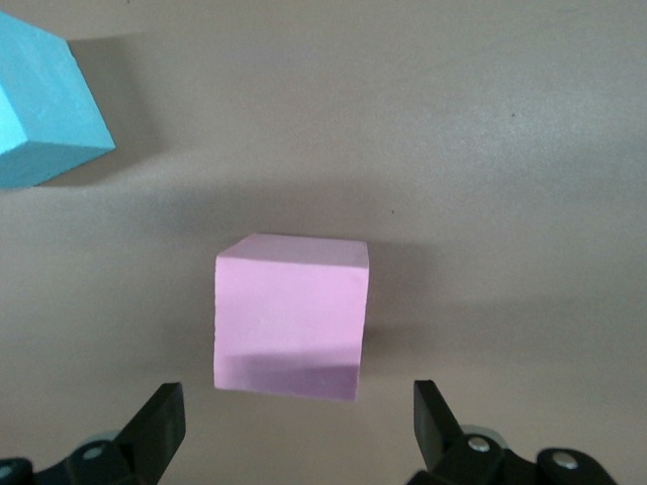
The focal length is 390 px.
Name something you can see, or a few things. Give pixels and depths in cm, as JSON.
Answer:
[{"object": "blue cube", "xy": [45, 101], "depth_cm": 17.4}]

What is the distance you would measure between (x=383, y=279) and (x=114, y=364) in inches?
6.81

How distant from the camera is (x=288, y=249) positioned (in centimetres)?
18.1

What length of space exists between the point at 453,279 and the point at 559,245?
0.057 m

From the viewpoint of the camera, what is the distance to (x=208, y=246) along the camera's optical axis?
220 mm

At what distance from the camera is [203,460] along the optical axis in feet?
0.808

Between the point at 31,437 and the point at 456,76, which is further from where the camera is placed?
the point at 31,437

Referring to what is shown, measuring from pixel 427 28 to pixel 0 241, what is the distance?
0.268 metres

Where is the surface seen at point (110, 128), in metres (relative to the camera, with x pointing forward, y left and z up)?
(0.213, 0.118, 0.063)

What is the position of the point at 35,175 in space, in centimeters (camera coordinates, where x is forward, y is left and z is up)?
(20.2, 15.2, 3.6)

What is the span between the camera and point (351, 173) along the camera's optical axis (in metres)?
0.206

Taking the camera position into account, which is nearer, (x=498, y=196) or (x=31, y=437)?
(x=498, y=196)

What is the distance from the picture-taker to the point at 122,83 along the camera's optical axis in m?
0.208

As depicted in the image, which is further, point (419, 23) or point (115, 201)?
point (115, 201)

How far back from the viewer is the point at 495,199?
201 millimetres

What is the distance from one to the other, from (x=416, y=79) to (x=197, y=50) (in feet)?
0.371

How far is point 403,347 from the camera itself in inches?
8.67

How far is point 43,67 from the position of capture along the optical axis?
181mm
